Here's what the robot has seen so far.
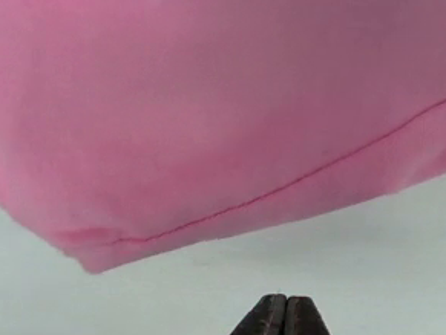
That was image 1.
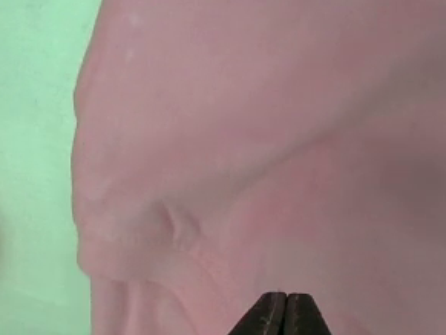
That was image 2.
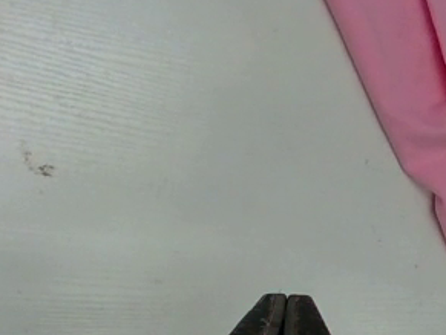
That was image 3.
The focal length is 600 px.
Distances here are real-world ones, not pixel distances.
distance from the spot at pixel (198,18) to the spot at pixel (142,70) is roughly 4cm
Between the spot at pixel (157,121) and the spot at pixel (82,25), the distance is 6cm.
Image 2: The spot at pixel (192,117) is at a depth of 21cm.
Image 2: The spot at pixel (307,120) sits 20cm from the camera.
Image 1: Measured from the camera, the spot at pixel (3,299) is 21cm away.
